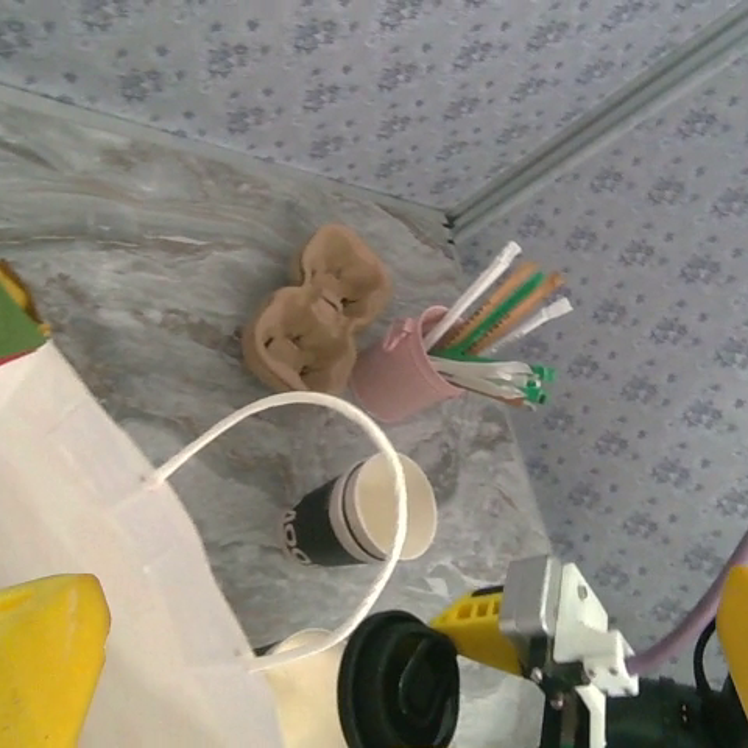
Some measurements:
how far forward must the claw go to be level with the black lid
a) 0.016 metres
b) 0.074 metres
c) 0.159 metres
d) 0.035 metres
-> c)
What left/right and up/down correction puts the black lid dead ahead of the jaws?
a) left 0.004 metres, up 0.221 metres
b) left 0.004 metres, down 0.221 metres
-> b)
